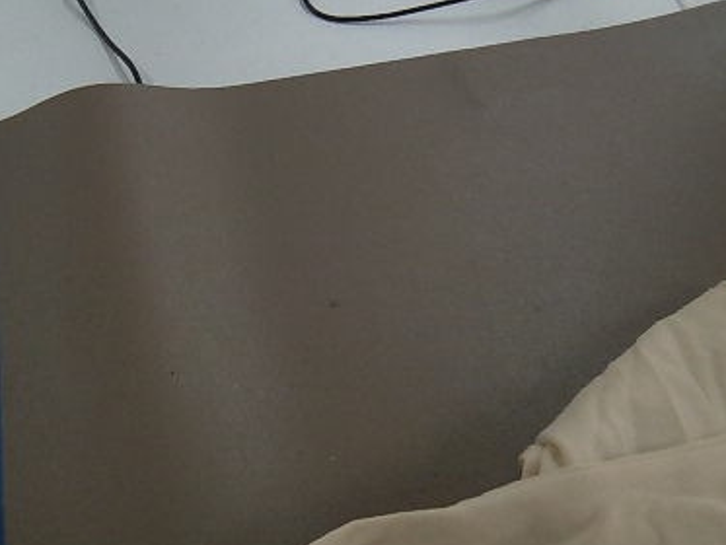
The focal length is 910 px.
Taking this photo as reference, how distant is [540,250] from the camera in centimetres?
33.5

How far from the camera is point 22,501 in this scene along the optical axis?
26.8 centimetres

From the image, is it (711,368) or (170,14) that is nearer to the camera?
(711,368)

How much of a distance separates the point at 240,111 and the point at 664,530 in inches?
8.77

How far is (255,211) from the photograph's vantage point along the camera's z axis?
0.34m

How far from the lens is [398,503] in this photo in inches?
10.82

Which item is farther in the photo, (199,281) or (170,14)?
(170,14)

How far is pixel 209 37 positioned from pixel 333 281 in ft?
0.95

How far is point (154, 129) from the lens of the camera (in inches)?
14.22

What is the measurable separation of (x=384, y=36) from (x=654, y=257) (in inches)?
11.19

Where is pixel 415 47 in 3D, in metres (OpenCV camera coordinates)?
(0.032, -0.137, 0.560)

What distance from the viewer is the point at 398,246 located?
0.33 m

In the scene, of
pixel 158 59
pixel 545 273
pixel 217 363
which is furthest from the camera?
pixel 158 59

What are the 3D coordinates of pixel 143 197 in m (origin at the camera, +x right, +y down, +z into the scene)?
(-0.083, -0.028, 0.341)

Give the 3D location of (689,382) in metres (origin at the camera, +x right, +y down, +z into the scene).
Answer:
(0.105, 0.036, 0.297)

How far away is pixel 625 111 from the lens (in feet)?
1.24

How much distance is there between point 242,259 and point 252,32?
277 millimetres

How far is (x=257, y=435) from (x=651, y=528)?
12.0 cm

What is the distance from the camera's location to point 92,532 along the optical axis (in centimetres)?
26.3

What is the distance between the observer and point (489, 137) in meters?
0.37

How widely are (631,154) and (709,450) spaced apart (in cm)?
13.2

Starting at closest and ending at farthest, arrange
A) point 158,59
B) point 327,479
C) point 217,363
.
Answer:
point 327,479, point 217,363, point 158,59

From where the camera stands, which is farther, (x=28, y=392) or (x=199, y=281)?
(x=199, y=281)
